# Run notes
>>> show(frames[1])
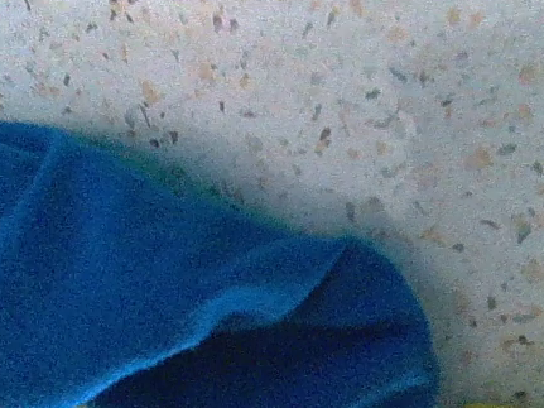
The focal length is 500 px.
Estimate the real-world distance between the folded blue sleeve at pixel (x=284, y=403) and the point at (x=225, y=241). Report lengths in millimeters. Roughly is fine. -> Approximately 29 millimetres.
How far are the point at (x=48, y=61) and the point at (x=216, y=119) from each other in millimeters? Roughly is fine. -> Approximately 40 millimetres.
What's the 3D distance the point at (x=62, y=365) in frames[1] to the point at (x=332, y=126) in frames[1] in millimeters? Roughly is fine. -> Approximately 59 millimetres.
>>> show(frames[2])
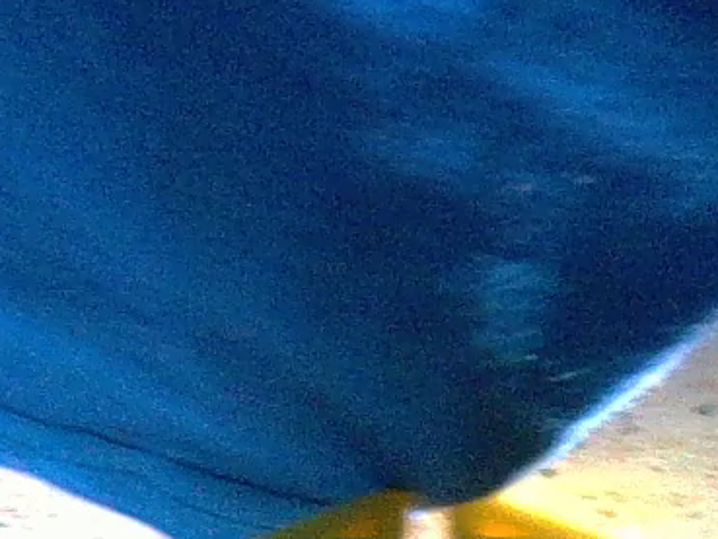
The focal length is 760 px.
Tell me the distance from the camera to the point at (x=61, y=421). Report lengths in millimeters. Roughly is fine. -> Approximately 94 millimetres.
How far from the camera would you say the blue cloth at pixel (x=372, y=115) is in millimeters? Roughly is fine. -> Approximately 52 millimetres.
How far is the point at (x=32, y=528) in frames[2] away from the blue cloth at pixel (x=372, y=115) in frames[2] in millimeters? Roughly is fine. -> Approximately 104 millimetres.
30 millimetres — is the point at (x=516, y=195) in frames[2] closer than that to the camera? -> No.
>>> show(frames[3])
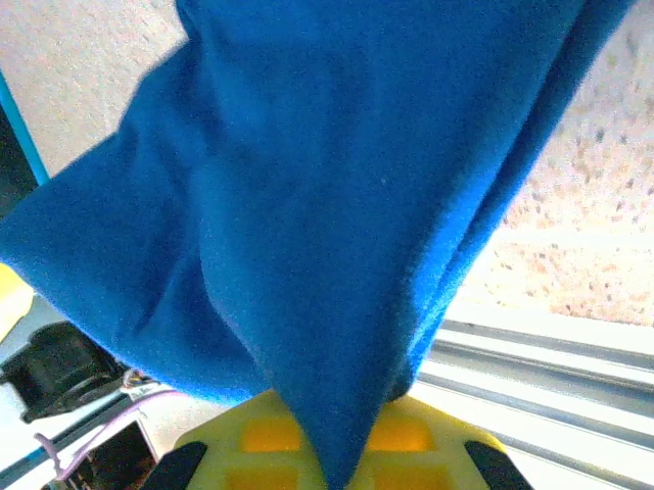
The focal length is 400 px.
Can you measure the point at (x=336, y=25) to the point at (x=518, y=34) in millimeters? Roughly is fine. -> Approximately 81 millimetres.
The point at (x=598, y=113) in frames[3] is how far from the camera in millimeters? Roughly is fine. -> Approximately 144 millimetres.
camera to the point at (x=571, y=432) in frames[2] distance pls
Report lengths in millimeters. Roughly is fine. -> Approximately 74 millimetres.
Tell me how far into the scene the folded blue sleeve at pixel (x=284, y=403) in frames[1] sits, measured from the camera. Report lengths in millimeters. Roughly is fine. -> Approximately 81 millimetres.
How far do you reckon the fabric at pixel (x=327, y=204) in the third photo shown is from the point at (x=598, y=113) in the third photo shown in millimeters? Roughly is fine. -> Approximately 104 millimetres.
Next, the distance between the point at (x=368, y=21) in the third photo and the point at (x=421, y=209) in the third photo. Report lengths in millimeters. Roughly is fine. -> Approximately 97 millimetres.
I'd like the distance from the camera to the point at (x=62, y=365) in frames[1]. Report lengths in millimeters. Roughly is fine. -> Approximately 77 millimetres.
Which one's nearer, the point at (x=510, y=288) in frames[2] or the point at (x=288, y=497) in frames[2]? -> The point at (x=510, y=288) in frames[2].
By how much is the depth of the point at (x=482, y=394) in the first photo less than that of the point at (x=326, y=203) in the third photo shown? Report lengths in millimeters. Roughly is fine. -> 57 millimetres.
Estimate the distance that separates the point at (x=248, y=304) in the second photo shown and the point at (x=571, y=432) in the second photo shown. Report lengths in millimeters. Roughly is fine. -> Approximately 34 millimetres.
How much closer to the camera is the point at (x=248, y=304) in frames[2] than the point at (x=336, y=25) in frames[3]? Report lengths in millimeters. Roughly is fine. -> 109 millimetres.
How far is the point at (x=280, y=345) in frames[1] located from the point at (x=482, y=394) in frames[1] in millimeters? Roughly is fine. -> Approximately 38 millimetres.
